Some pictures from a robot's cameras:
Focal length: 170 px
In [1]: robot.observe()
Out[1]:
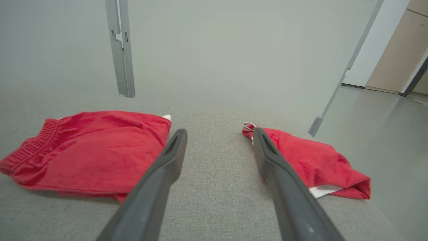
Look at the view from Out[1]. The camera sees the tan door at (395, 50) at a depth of 269.8 centimeters.
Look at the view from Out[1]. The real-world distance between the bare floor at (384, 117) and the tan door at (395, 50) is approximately 136.3 centimeters.
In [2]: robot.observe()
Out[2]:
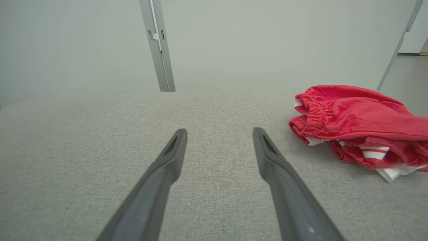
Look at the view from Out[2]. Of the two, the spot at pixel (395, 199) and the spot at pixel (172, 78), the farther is the spot at pixel (172, 78).
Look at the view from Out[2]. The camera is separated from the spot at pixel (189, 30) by 65.1 centimeters.
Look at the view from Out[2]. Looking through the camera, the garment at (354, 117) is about 20.4 centimeters away.
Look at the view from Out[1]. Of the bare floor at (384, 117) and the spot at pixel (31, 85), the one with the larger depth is the bare floor at (384, 117).
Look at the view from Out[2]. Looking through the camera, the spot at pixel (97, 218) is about 17.8 centimeters away.
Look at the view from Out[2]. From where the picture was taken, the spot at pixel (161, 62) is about 72.5 centimeters away.
